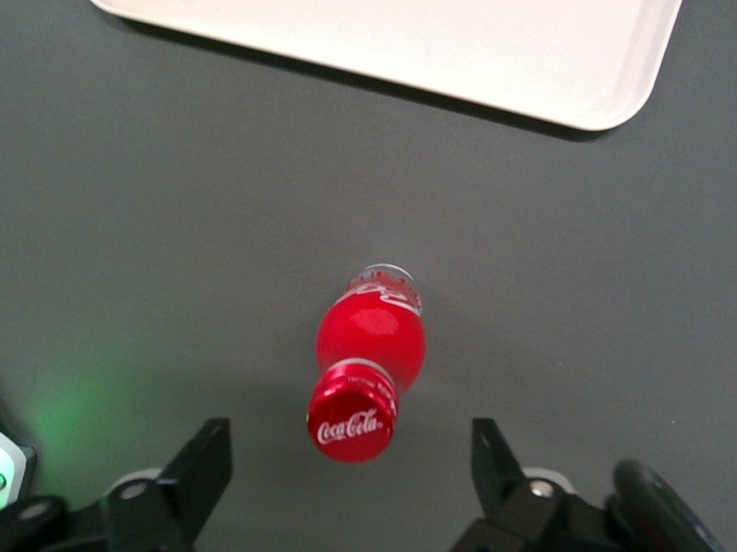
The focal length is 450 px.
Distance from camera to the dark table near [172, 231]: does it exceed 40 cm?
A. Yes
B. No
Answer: B. No
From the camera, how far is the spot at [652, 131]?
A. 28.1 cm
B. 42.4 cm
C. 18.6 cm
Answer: A. 28.1 cm
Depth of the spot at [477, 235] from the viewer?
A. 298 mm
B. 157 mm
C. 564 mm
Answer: A. 298 mm
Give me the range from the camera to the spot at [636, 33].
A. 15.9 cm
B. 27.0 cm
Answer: B. 27.0 cm
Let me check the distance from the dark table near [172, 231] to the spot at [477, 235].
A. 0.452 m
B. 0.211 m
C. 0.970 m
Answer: B. 0.211 m
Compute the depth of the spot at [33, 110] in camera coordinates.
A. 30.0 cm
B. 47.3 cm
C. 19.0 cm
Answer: A. 30.0 cm
